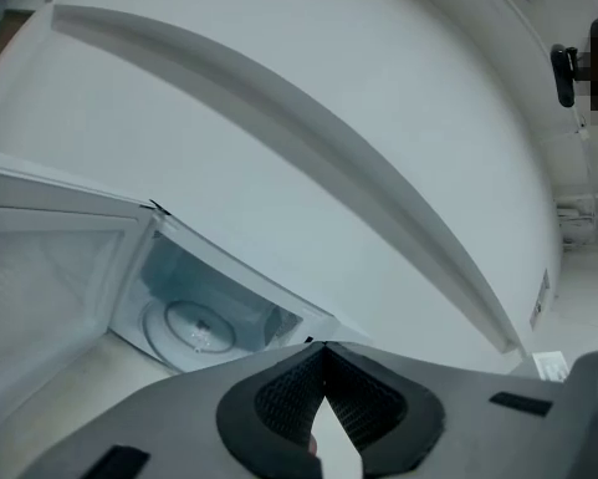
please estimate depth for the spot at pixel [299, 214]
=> It's 0.639 m away.
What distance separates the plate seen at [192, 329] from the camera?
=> The plate seen at [192, 329] sits about 0.373 m away.
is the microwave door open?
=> Yes, the door is swung open and the inside is visible.
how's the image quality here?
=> a bit soft, with fisheye distortion
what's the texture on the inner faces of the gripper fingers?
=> fine textured grid pattern
